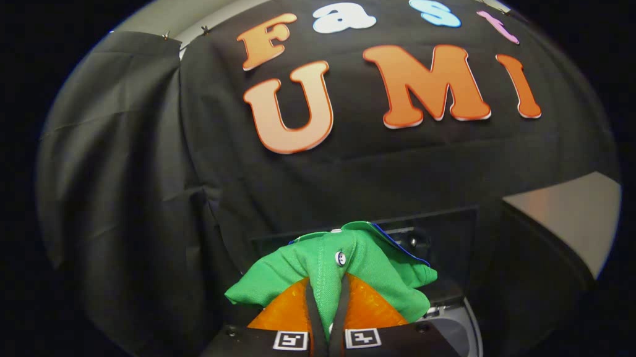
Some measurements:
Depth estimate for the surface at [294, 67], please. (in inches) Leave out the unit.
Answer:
22.9
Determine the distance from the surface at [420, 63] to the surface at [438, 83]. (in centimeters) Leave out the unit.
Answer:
9.1
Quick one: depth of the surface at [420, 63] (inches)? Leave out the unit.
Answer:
17.9
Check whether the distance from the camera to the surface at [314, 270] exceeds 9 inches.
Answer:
No
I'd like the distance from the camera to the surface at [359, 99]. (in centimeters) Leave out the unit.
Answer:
54.4
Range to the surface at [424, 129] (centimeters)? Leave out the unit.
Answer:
50.8
